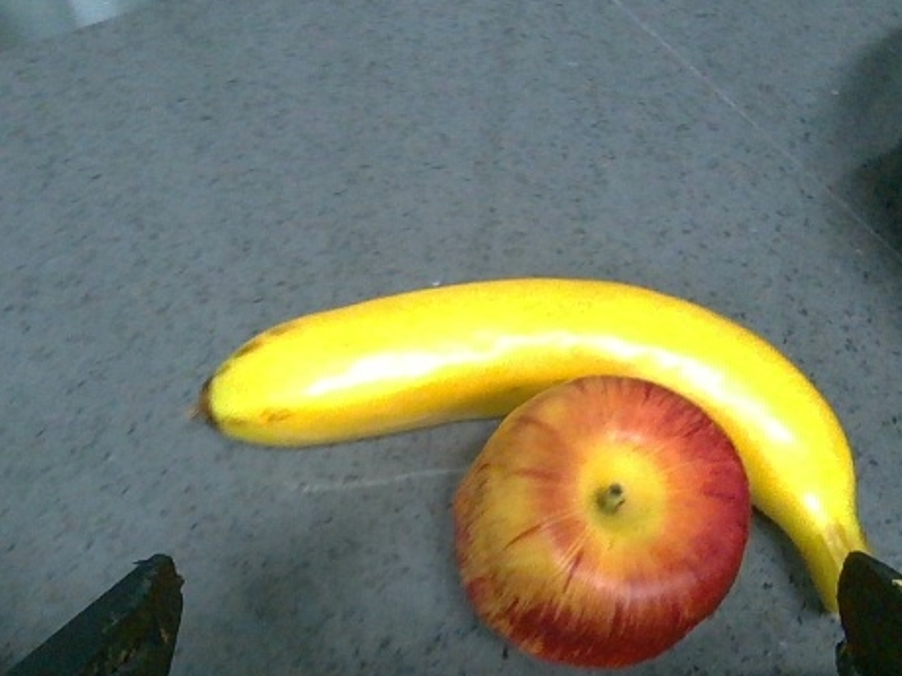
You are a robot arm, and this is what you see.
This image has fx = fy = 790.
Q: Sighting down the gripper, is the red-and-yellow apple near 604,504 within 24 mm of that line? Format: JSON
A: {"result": false}
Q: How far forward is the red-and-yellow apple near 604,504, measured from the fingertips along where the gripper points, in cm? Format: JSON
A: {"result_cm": 6.0}
